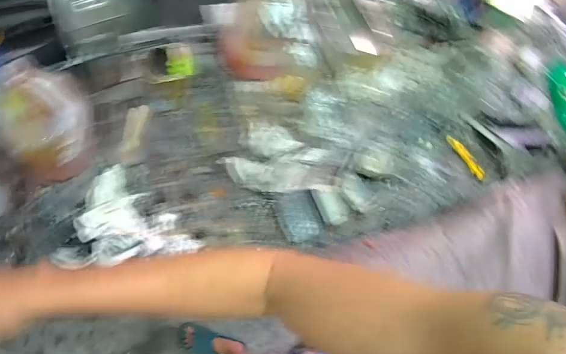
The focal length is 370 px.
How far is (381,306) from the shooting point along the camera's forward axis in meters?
0.231

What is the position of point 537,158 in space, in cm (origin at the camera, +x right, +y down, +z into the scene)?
(87.8, -3.6, 102.9)

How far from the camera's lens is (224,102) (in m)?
0.851

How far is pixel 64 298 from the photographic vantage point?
255 mm

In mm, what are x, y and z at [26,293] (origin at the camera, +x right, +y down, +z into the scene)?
(-206, 105, 241)

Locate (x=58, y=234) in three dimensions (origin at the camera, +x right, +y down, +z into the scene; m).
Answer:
(-0.428, 0.123, 0.613)

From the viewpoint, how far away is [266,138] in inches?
31.94

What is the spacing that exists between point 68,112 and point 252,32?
38.1 centimetres

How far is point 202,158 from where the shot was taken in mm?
779

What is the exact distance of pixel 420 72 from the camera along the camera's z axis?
103.7 centimetres

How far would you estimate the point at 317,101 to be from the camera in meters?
0.909

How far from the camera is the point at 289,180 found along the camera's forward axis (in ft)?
2.575

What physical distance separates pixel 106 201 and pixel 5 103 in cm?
26.1

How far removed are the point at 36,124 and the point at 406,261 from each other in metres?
1.642

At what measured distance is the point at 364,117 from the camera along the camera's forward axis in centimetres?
92.9
